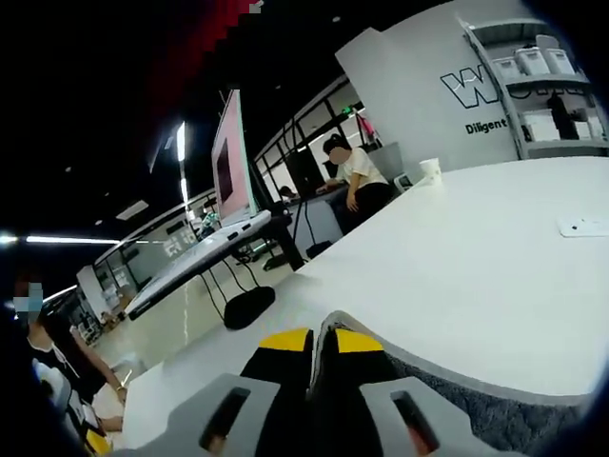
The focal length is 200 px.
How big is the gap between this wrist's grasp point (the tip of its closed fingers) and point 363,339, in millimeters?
38

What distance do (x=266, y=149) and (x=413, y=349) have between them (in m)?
5.58

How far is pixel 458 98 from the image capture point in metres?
1.37

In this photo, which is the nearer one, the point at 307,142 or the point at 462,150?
the point at 462,150

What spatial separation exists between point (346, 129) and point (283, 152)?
2078mm

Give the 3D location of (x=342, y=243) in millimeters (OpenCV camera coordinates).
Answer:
(57, 11, 439)

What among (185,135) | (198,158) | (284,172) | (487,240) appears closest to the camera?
(487,240)

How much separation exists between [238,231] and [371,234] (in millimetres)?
270

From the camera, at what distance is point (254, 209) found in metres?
0.27

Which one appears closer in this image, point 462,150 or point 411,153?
point 462,150

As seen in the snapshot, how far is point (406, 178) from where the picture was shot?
1789 millimetres

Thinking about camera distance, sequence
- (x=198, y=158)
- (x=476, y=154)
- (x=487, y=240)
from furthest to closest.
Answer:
1. (x=198, y=158)
2. (x=476, y=154)
3. (x=487, y=240)

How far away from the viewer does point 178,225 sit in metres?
4.51

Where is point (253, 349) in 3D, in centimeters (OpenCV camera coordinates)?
(-7.5, 13.4, 20.6)

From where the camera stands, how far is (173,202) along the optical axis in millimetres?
4439

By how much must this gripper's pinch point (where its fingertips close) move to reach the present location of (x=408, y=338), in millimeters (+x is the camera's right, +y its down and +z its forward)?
(66, 29, 13)

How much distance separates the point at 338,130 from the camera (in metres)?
3.35

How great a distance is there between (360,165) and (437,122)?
115.4 cm

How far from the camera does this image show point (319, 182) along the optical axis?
2495mm

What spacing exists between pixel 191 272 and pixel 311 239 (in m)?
2.07

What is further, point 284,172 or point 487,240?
point 284,172

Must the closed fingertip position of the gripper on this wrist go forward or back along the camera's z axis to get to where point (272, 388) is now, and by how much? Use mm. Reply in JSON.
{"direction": "back", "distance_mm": 74}

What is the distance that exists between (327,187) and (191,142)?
2683 millimetres

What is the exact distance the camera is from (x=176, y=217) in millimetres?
4496

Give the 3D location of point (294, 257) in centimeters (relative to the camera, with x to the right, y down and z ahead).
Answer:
(-5.2, 4.6, 48.0)

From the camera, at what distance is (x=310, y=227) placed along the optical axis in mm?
2156

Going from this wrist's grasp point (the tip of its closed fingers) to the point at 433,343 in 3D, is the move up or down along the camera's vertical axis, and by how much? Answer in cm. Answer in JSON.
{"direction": "down", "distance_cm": 2.8}
